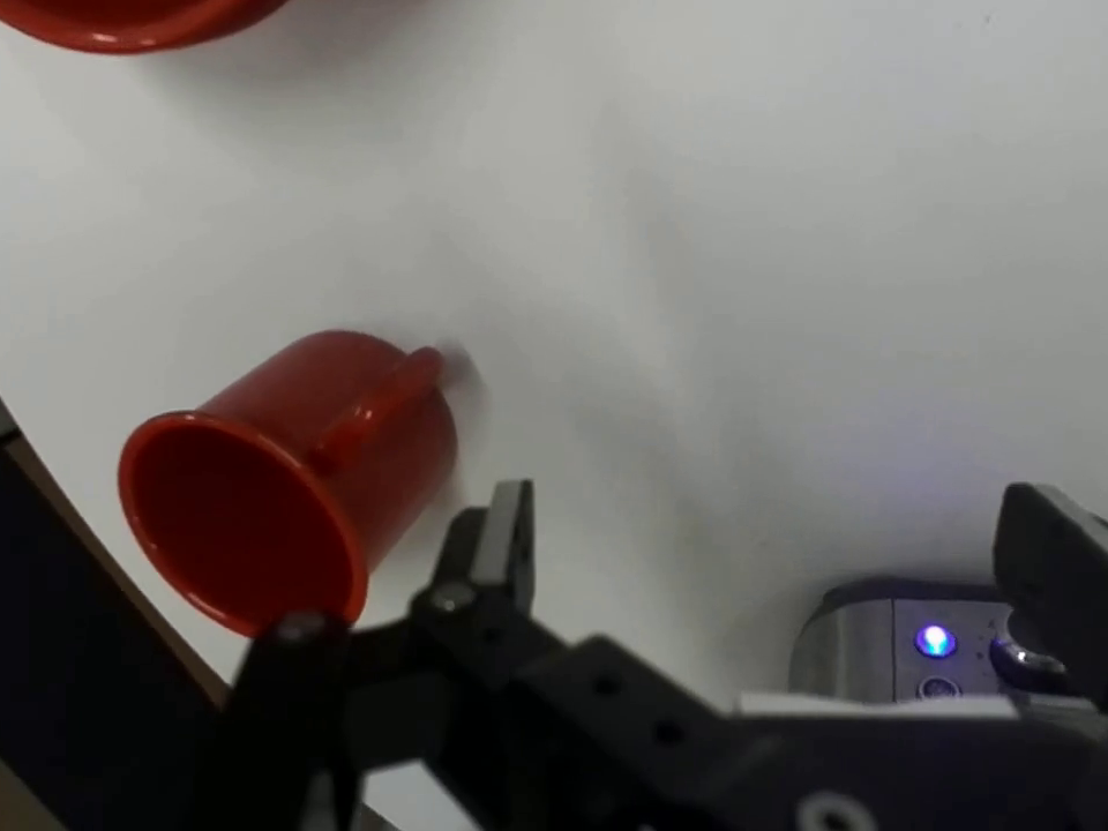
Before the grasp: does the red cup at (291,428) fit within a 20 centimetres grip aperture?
Yes.
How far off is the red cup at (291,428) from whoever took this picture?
10.1 inches.
